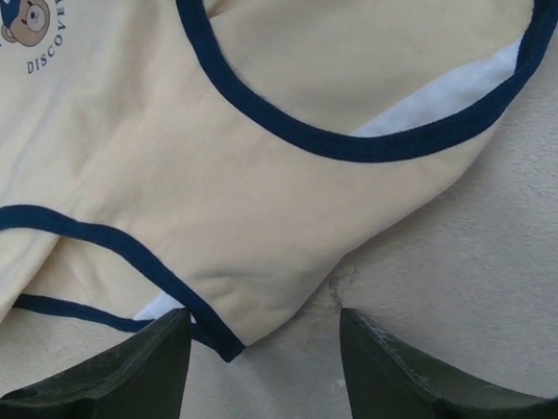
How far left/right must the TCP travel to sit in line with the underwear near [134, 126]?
Left by 4.5 cm
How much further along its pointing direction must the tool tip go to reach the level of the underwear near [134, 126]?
Roughly 5.3 cm
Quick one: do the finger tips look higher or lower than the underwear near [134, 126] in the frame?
Lower
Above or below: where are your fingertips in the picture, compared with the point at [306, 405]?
Above
